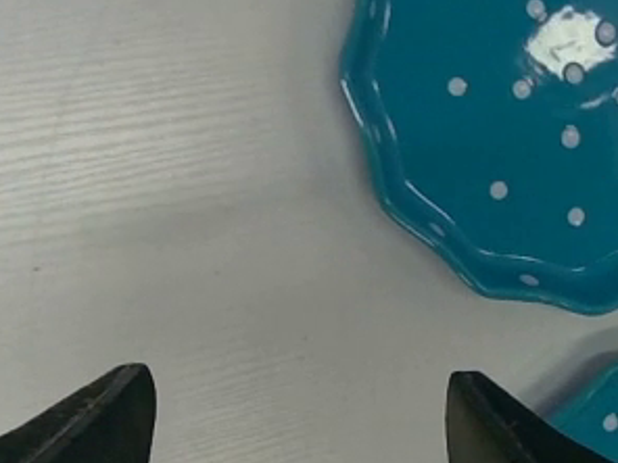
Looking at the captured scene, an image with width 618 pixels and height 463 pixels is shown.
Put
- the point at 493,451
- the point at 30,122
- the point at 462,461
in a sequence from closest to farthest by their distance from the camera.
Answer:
the point at 493,451 < the point at 462,461 < the point at 30,122

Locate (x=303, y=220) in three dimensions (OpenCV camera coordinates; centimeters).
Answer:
(-0.2, -0.4, 32.6)

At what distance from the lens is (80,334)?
1.022ft

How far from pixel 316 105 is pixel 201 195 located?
57 millimetres

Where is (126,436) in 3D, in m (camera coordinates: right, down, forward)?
(-0.030, 0.034, 0.132)

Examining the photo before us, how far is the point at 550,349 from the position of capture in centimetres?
34.8

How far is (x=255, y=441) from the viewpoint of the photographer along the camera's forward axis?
0.326m

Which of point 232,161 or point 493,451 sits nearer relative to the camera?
point 493,451

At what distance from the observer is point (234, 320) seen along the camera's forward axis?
0.322 metres

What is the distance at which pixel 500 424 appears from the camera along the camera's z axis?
0.365 ft

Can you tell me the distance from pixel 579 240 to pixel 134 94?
0.188 metres

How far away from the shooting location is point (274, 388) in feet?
1.070

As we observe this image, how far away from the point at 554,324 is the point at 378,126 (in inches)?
4.58

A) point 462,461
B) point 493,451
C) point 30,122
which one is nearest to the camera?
point 493,451

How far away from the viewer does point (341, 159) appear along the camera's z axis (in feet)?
1.074

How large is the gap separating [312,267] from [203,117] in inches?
2.83

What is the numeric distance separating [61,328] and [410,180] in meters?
0.146

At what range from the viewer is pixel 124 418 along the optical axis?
0.427 feet

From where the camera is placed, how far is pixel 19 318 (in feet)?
1.007

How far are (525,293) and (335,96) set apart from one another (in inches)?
4.25

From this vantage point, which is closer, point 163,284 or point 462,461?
point 462,461

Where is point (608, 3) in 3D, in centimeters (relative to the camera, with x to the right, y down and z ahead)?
(12.2, -9.3, 33.6)

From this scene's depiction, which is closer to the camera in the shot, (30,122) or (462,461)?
(462,461)
